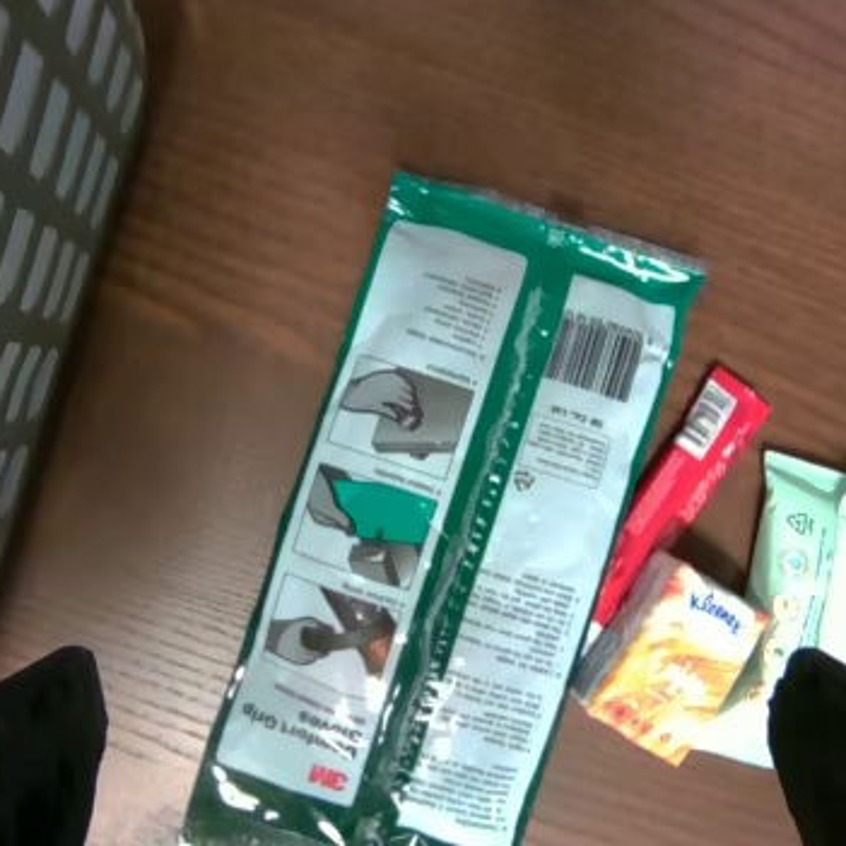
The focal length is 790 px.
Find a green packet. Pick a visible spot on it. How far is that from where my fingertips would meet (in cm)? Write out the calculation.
Where the fingertips would meet: pixel (427, 690), depth ~ 9.5 cm
Green packet: pixel (512, 343), depth ~ 32.6 cm
Ahead = object depth - fingertip depth = 32.6 - 9.5 = 23.1 cm
Right of the fingertips ~ 3.3 cm
Down from the fingertips ~ -6.2 cm
Distance = sqrt(ahead**2 + right**2 + down**2) = sqrt(23.1**2 + 3.3**2 + (-6.2)**2) = 24.1 cm
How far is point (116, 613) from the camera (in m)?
0.330
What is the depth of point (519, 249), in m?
0.330
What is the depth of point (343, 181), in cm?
33.9
